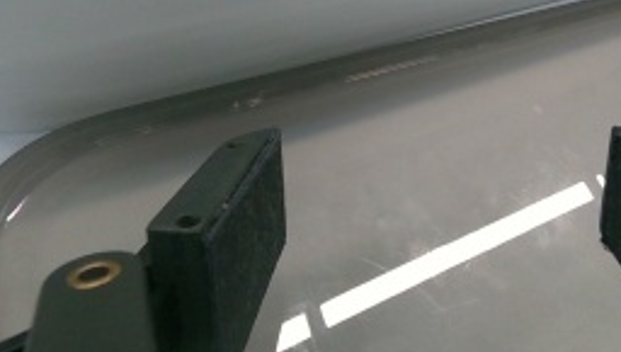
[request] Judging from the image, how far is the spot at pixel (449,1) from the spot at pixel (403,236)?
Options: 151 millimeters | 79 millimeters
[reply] 79 millimeters
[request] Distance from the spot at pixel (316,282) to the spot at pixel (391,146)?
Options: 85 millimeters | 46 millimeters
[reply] 46 millimeters
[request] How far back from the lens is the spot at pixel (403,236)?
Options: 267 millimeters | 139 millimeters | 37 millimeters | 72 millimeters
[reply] 139 millimeters
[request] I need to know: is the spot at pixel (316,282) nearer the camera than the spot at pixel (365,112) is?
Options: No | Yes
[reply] Yes
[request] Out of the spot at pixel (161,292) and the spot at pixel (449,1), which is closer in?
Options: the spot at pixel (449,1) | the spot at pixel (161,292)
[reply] the spot at pixel (161,292)
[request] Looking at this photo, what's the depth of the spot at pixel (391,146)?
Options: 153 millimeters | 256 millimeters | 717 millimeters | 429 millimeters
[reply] 153 millimeters
